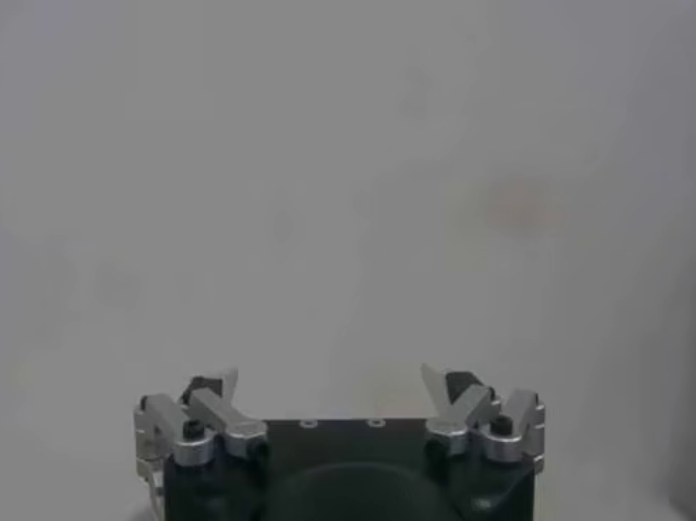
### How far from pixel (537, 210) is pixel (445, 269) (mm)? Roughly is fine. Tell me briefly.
Between pixel (445, 269) and pixel (537, 210), the distance is 108 mm.

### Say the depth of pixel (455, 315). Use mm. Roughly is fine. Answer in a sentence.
From where the picture was taken, pixel (455, 315) is about 496 mm away.

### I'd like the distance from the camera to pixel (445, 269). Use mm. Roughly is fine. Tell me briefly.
From the lens, pixel (445, 269) is about 492 mm away.

